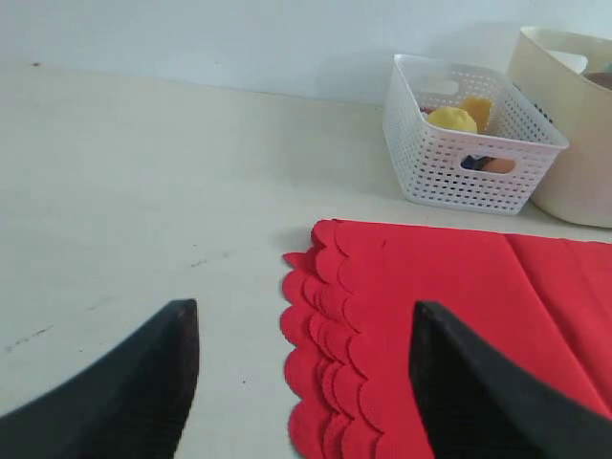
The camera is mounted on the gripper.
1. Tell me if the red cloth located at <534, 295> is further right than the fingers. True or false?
true
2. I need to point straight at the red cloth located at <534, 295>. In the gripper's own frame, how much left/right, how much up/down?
right by 18.9 centimetres / down by 13.4 centimetres
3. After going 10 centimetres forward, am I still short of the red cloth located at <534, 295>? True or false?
true
